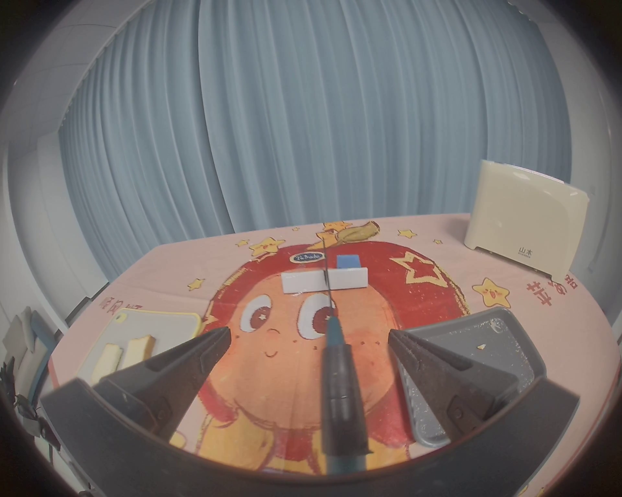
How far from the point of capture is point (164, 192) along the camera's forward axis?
954mm

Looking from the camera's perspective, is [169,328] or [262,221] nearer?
[169,328]

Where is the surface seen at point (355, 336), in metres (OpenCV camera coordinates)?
(0.047, 0.092, 0.161)

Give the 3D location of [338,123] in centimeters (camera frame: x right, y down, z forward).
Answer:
(13.0, -60.8, 69.5)

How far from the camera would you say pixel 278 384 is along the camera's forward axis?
128 millimetres

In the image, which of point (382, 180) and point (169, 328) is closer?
point (169, 328)

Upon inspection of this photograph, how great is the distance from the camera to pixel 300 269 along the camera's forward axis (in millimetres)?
280

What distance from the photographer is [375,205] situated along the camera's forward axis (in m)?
0.888

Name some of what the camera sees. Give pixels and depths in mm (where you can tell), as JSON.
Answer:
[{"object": "knife handle", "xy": [339, 388]}, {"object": "grey tray", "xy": [478, 357]}, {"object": "white holder", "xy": [304, 282], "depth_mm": 225}, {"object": "toaster", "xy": [524, 216]}, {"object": "small blue block", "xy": [348, 261], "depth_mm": 277}]

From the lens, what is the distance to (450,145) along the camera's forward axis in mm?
651

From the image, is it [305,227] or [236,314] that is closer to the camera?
[236,314]

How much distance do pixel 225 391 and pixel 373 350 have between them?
0.149 meters

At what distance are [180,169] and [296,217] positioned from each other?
79.9 centimetres

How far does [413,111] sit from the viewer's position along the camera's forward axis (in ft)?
1.996

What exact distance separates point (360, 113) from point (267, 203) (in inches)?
26.67

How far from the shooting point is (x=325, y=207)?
92.1cm

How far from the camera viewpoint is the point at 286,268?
29.0 centimetres

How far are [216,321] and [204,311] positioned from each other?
36 millimetres
